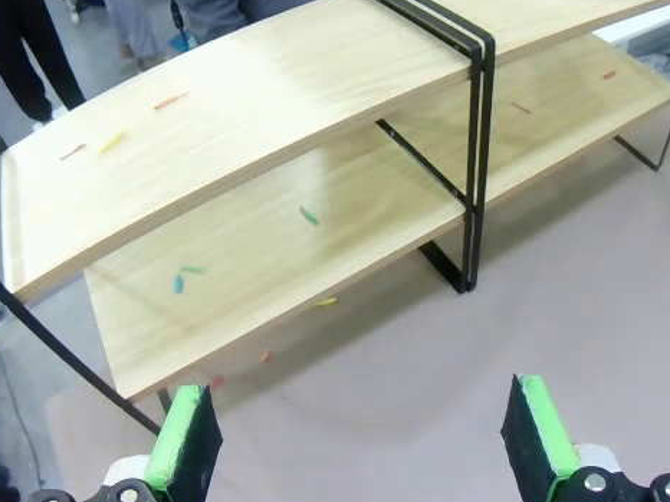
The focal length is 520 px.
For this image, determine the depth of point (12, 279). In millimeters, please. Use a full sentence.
Point (12, 279) lies at roughly 330 mm from the camera.
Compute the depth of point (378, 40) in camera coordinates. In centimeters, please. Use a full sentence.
Seen from the camera, point (378, 40) lies at a depth of 43.7 cm.
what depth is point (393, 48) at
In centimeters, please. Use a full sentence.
Looking through the camera, point (393, 48) is about 42.6 cm away.
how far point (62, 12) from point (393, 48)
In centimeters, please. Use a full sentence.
The estimated distance from point (393, 48) to point (62, 12) is 441.7 cm.
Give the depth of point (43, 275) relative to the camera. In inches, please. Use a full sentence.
From the lens, point (43, 275) is about 13.1 in away.
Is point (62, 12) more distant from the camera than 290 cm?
yes
